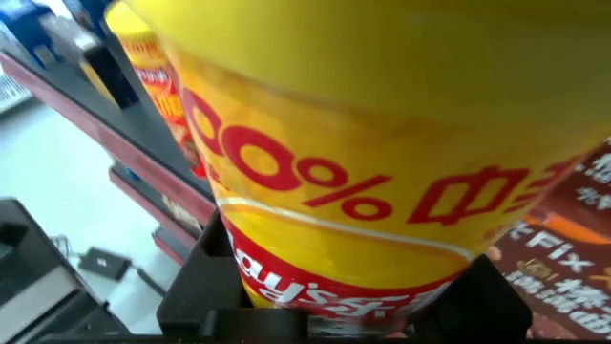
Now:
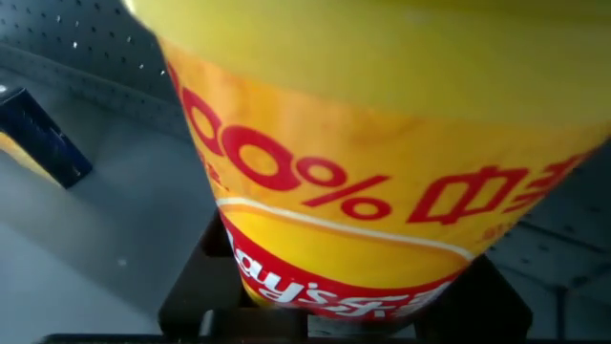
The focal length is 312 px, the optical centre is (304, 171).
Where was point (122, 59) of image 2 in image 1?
out of view
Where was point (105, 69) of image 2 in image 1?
out of view
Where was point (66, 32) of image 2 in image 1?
out of view
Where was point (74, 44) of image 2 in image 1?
out of view
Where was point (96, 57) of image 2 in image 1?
out of view
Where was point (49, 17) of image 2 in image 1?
out of view
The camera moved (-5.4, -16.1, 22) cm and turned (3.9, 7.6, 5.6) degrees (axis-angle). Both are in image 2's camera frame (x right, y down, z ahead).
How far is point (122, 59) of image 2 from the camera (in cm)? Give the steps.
In image 1: out of view, so can't triangulate
Depth ~ 32.7 cm
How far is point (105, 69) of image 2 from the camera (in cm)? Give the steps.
In image 1: out of view, so can't triangulate
Depth ~ 36.0 cm
